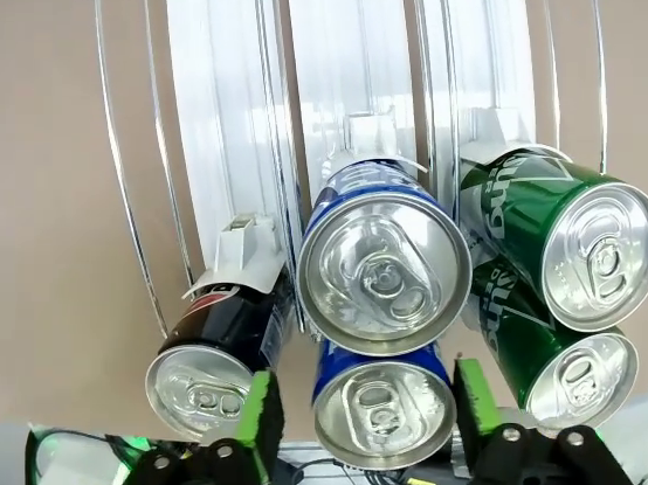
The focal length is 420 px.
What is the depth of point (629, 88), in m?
0.219
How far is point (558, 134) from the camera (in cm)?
23.5
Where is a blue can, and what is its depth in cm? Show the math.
Location: (383, 420)
Endpoints: (312, 406), (454, 408)
Apparent span = √((454 − 312)² + (408 − 406)²) = 142 px
Physical span ≈ 5.0 cm
Distance = focal length × physical span ÷ apparent span = 420 × 5.0 ÷ 142 = 14.8 cm
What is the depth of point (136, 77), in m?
0.224
